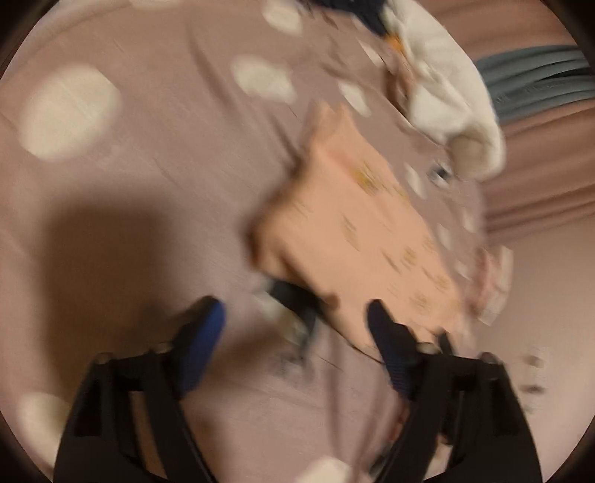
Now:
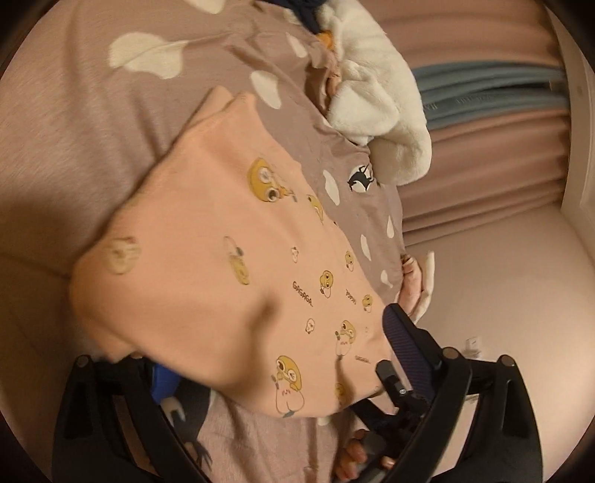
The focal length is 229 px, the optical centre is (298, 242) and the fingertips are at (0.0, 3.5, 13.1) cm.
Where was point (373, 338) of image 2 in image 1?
[447, 316]
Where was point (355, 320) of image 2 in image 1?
[432, 297]
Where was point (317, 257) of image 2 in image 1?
[404, 239]
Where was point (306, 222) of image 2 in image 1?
[396, 211]
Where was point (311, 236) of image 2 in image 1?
[400, 222]
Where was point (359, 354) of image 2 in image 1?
[435, 327]
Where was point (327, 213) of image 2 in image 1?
[412, 204]
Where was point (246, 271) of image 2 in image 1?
[358, 242]
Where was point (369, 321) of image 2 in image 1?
[444, 302]
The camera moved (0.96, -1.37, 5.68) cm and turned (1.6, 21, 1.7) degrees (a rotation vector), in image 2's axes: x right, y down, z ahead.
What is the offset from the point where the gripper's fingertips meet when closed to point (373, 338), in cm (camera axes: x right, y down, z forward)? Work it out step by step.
Match in image 1: (447, 316)
Lens distortion: too large to triangulate
Depth ≈ 29.1 cm
Right of the camera ≈ 10.5 cm
Down from the camera ≈ 13.6 cm
From the fingertips = (right, down, depth) − fingertips = (10.5, 13.6, 29.1) − (0.0, 3.5, 13.1) = (10.5, 10.1, 16.0) cm
If I closed now, would that point be between the fingertips? no
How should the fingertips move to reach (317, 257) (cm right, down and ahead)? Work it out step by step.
Match in image 1: (404, 239)
Lens distortion: too large to triangulate
Depth ≈ 20.2 cm
Right of the camera = (x − centre x) × depth ÷ focal length = (317 − 298) × 20.2 ÷ 229 = 1.7 cm
Down from the camera = (y − centre y) × depth ÷ focal length = (257 − 242) × 20.2 ÷ 229 = 1.3 cm
From the fingertips = (right, down, depth) − fingertips = (1.7, 1.3, 20.2) − (0.0, 3.5, 13.1) = (1.7, -2.2, 7.1) cm
If I closed now, would that point be between the fingertips? no
